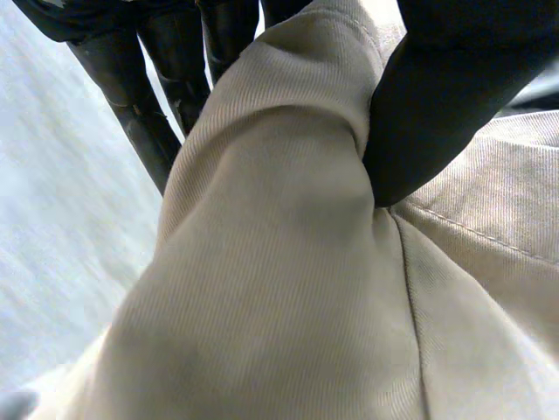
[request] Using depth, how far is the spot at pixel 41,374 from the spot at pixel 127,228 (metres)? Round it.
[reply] roughly 0.24m
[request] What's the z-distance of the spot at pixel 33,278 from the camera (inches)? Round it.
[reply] Looks like 20in.
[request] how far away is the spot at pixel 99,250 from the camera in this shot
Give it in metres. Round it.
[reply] About 0.55m from the camera.
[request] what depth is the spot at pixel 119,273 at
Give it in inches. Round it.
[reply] Close to 22in.
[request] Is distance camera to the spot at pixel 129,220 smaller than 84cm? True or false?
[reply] True
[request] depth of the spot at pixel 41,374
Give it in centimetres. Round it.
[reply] That's 50cm.
